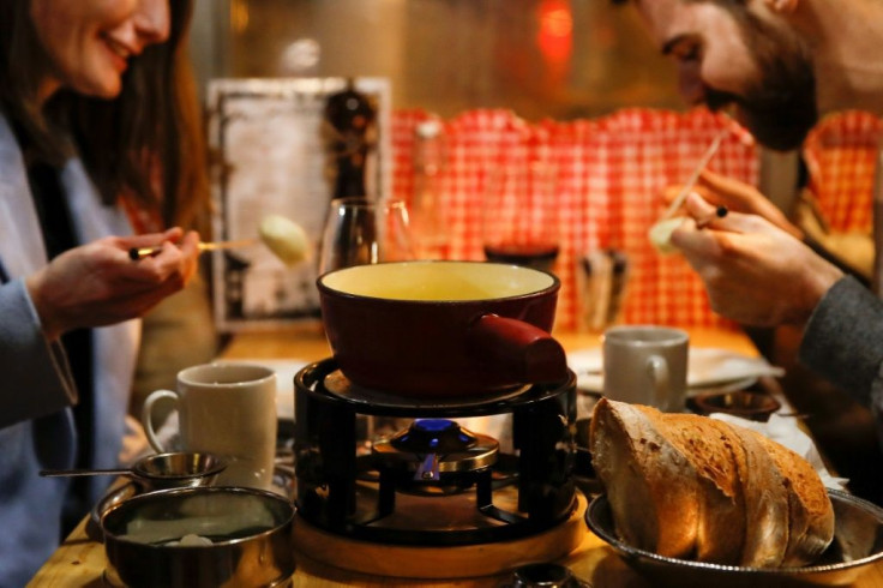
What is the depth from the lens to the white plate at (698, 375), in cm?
164.8
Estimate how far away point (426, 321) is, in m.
0.919
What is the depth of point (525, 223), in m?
2.281
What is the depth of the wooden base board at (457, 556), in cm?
94.3
